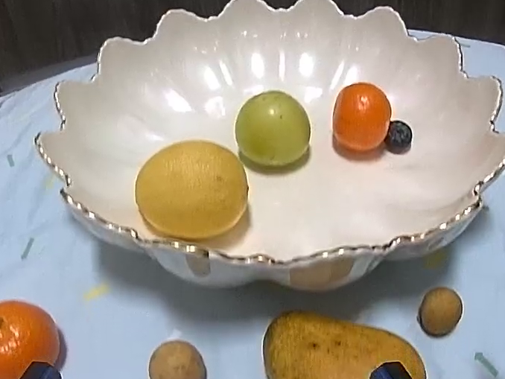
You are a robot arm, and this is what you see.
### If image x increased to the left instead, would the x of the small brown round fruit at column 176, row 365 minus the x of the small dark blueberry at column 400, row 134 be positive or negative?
Positive.

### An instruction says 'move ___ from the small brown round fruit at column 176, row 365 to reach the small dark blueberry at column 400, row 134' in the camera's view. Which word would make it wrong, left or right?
Left.

